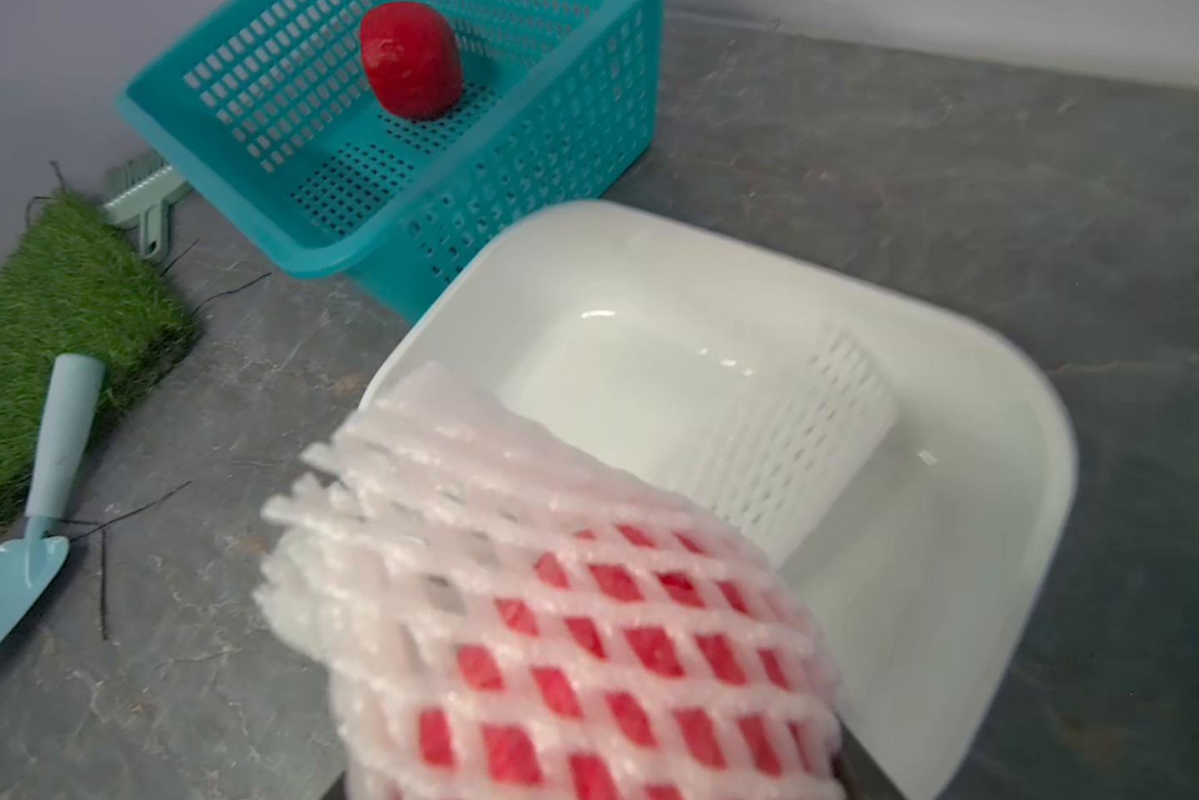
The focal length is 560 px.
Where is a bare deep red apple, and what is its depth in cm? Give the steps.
Pixel: (408, 40)
Opposite edges: (365, 69), (458, 51)
Span in the image = √((458 - 365)² + (69 - 51)²) = 95 px
Physical span ≈ 6.8 cm
Distance from the camera = focal length × physical span / span in the image = 560 × 6.8 / 95 = 40.1 cm
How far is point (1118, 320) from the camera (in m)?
0.24
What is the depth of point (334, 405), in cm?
34.5
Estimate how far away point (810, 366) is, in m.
0.21
